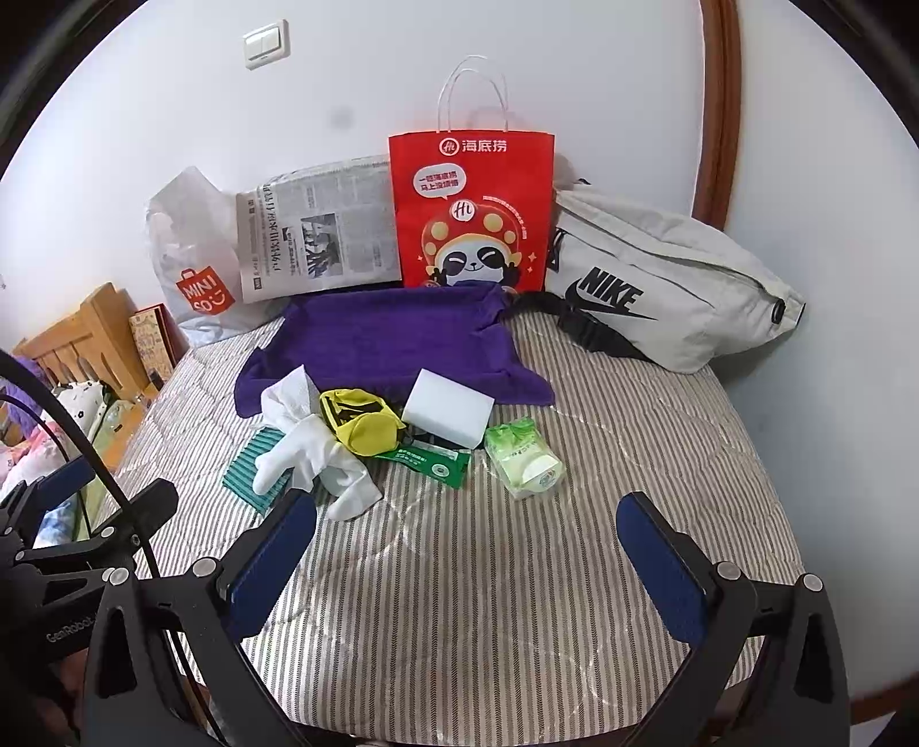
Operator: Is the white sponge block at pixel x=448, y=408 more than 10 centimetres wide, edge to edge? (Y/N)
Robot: N.
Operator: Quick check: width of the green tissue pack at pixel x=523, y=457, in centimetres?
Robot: Just about 5.5 centimetres.
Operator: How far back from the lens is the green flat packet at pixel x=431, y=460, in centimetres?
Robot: Close to 33.3 centimetres.
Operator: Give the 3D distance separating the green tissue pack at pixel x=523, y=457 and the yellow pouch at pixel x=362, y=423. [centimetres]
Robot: The distance is about 15.0 centimetres.
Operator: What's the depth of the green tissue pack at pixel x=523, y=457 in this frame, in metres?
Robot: About 0.316 metres.
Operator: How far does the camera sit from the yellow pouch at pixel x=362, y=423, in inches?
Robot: 12.2 inches or so.
